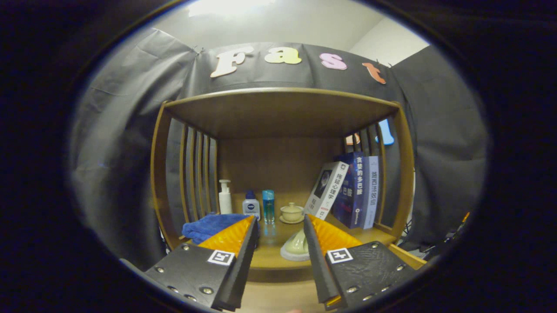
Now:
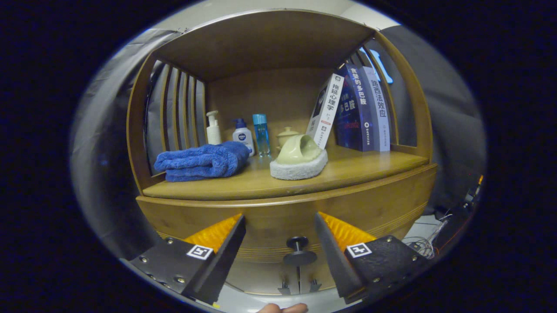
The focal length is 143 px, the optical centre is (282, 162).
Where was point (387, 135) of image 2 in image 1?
[373, 217]
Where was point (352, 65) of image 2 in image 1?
[359, 152]
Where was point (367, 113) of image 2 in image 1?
[360, 201]
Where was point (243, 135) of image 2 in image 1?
[252, 205]
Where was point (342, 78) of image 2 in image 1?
[347, 166]
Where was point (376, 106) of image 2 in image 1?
[369, 196]
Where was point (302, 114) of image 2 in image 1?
[305, 186]
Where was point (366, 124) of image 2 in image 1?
[357, 210]
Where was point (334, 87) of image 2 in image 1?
[338, 176]
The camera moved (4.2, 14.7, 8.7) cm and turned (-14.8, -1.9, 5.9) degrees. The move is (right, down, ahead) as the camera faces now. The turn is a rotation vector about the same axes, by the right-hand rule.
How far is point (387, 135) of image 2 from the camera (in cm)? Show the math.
Same point in image 1: (373, 217)
Lens distortion: too large to triangulate
Estimated depth: about 27.0 cm
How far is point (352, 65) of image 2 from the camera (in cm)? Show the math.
Same point in image 1: (359, 152)
Lens distortion: too large to triangulate
Estimated depth: about 25.2 cm
